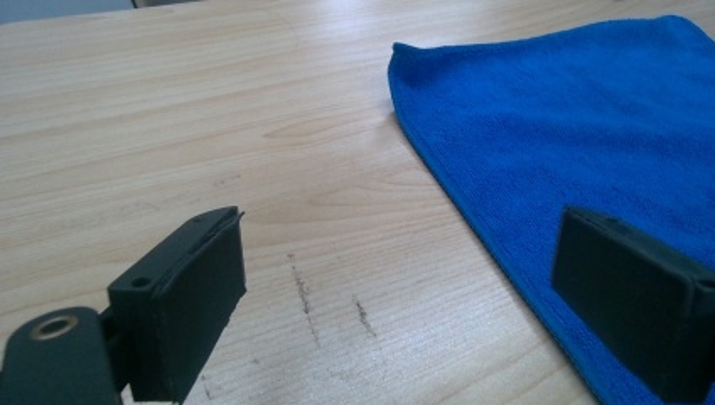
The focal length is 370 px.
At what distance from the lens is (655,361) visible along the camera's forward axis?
68mm

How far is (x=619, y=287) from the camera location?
76 millimetres

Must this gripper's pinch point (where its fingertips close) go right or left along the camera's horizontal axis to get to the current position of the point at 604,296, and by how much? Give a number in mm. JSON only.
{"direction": "right", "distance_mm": 45}

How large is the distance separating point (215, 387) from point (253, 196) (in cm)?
8.8

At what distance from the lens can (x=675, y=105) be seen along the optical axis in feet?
0.837

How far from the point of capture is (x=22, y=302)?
14.6 centimetres

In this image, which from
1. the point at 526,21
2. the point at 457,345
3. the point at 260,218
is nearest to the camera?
the point at 457,345

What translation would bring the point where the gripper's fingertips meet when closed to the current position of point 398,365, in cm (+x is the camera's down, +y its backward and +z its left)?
(5.6, -2.8, -0.6)

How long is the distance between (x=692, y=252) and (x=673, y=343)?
15.8 cm

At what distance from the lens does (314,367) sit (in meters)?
0.139

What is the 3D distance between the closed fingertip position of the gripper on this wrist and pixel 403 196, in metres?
0.081

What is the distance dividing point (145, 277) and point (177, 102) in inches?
7.65

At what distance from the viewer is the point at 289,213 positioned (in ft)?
0.595

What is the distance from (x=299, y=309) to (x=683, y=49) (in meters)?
0.374

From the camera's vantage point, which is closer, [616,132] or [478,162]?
[478,162]

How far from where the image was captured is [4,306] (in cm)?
14.5

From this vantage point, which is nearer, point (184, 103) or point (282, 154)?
point (282, 154)

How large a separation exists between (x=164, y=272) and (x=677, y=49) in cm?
40.8

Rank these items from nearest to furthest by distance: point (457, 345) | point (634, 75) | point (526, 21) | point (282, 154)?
point (457, 345)
point (282, 154)
point (634, 75)
point (526, 21)

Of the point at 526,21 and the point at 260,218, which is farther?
the point at 526,21

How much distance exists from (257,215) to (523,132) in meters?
0.167

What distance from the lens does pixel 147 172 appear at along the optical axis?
0.191 meters

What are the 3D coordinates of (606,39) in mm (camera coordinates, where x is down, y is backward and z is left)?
(-135, -300, -205)

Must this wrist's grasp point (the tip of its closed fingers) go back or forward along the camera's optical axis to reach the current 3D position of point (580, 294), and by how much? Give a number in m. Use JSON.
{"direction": "back", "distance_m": 0.027}

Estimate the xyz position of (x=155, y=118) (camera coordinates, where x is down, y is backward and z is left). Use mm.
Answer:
(-50, -216, 120)

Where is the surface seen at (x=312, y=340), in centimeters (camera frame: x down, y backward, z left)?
(5.4, -14.5, 1.8)

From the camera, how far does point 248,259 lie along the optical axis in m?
0.165
